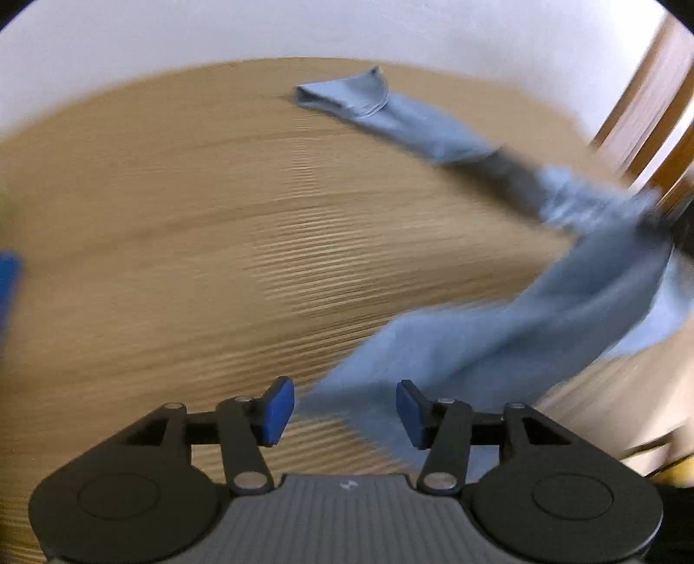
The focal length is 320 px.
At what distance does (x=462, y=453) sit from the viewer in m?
0.067

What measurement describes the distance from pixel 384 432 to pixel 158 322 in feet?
0.597

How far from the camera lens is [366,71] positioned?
1.696 feet

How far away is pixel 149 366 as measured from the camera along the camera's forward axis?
7.66 inches

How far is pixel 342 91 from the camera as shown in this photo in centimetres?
41.7

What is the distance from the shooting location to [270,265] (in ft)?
0.847

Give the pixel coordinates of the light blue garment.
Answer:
(499, 342)

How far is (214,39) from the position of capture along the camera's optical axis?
1.406 ft

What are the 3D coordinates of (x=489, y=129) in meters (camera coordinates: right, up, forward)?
(0.252, 0.300, 0.494)

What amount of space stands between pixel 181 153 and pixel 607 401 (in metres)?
0.553

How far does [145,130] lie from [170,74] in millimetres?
205

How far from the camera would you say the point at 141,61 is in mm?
391

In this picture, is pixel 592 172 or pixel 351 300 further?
pixel 592 172

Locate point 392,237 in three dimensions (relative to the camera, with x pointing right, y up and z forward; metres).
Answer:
(0.039, 0.053, 0.299)

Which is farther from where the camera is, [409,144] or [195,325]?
[409,144]

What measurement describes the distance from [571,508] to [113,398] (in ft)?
0.831

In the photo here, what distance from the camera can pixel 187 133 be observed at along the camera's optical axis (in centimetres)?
33.1

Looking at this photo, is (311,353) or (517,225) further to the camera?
(517,225)
